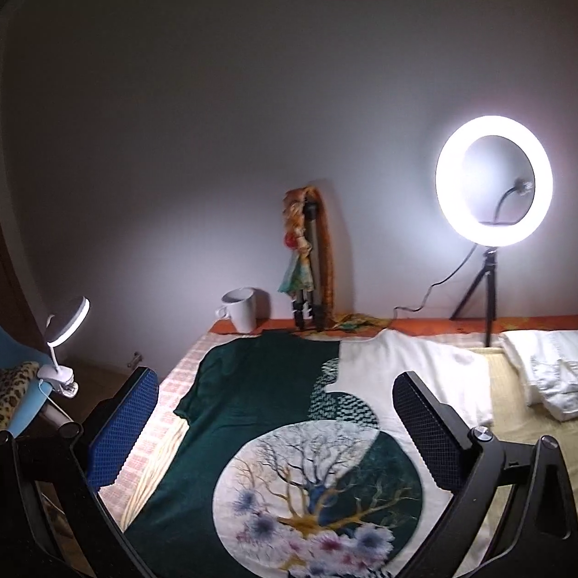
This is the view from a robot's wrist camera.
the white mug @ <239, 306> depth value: 68.9 cm.
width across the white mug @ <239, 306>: 9.8 cm.
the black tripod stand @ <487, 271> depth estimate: 47.7 cm.
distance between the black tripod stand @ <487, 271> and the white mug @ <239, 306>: 58.6 cm.
